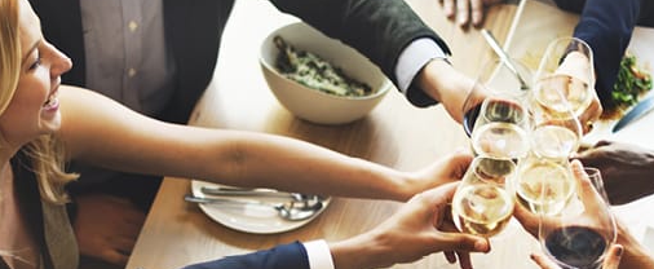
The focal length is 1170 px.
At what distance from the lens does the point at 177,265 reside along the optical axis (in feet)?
6.45

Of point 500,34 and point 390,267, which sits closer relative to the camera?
point 390,267

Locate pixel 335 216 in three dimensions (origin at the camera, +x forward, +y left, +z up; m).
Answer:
(2.05, -0.02, -0.14)

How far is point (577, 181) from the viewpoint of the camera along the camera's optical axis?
1705 millimetres

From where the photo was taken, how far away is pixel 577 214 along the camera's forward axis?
1.69 m

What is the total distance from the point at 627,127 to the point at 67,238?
40.6 inches

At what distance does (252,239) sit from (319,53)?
1.58 feet

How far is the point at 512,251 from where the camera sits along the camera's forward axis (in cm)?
199

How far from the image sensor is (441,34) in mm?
2408

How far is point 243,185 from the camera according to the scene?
2.05 meters

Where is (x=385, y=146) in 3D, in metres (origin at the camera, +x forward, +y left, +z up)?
(2.17, -0.11, -0.02)

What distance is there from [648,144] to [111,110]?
96cm

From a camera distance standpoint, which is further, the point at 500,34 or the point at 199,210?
the point at 500,34

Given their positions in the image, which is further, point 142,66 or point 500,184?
point 142,66

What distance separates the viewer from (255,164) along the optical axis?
6.68ft

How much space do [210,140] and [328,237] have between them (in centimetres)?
27

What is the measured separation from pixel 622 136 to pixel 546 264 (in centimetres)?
53

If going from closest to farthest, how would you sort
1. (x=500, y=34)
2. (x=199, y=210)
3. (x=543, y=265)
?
(x=543, y=265) < (x=199, y=210) < (x=500, y=34)

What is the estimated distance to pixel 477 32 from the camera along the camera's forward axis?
7.95ft

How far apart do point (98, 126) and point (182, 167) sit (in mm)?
156

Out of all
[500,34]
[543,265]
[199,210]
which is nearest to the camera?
[543,265]

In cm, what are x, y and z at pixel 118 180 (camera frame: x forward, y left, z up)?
(240, 42, -9)

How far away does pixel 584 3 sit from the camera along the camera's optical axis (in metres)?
2.49
